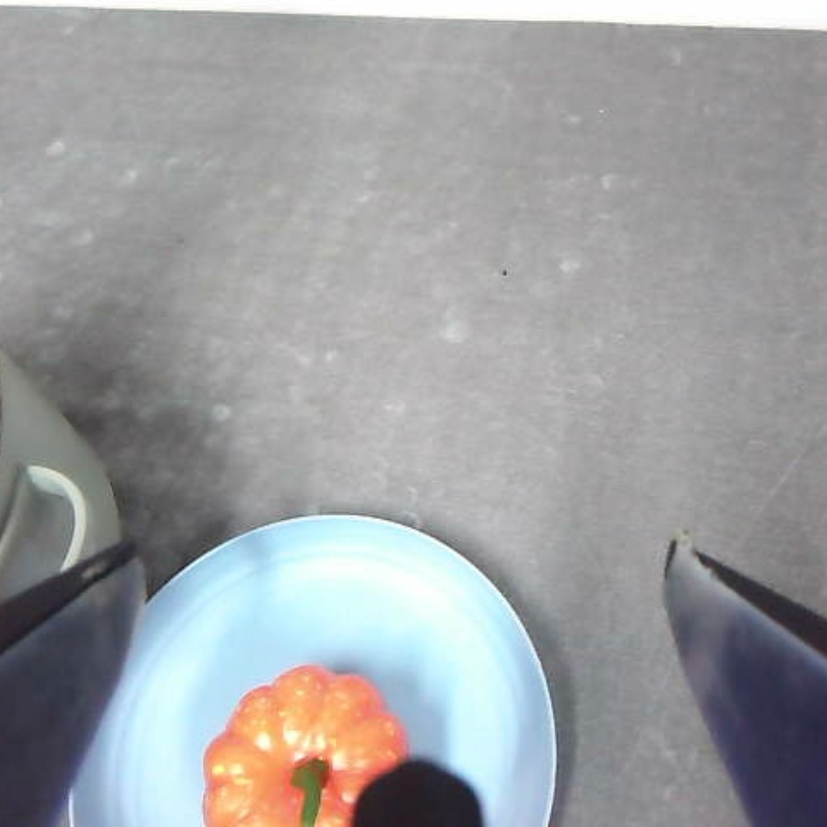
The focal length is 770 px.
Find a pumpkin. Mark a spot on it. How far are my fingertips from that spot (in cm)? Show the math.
Where the fingertips would meet: pixel (404, 561), depth ≈ 13.4 cm
Pumpkin: pixel (300, 745), depth ≈ 28.5 cm
Forward = object depth − fingertip depth = 28.5 − 13.4 = 15.1 cm
Right of the fingertips ≈ -3.8 cm
Down from the fingertips ≈ 9.6 cm
Total distance = √(forward² + right² + down²) = √(15.1² + (-3.8)² + 9.6²) = 18.3 cm
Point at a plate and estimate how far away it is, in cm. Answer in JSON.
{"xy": [355, 621], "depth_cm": 36.7}
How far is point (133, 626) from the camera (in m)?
0.12
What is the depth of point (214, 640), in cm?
36.6
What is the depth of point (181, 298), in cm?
50.1
